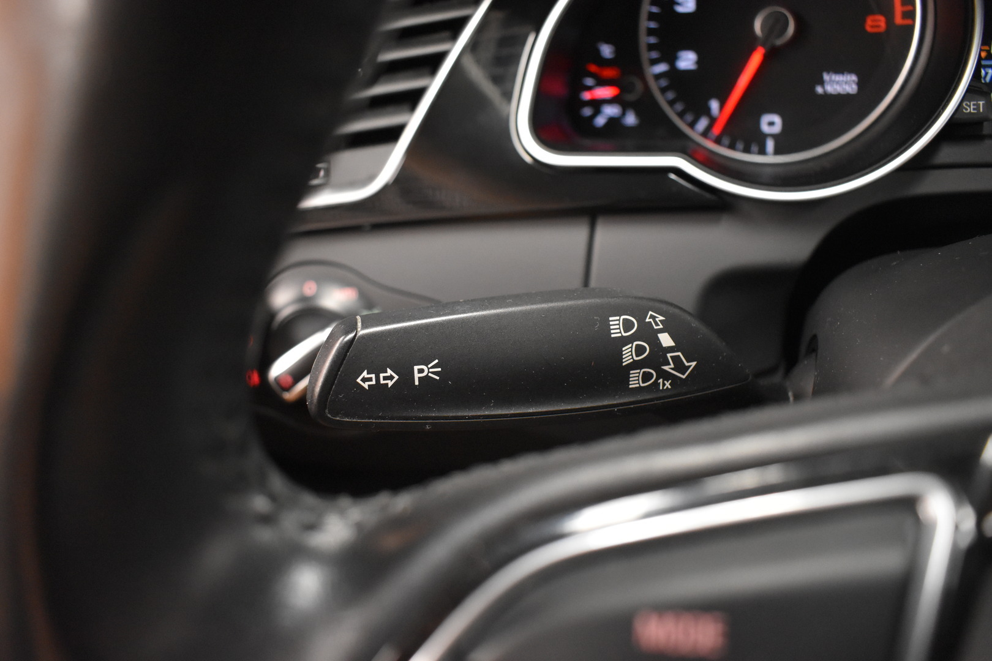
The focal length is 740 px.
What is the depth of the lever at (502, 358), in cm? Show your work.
Opposite edges: (308, 405), (743, 363)
Actual span: about 11.5 cm
Span in the image = sqrt((743 - 308)^2 + (405 - 363)^2) = 437 px
Depth = focal length * actual span / span in the image = 740 * 11.5 / 437 = 19.5 cm
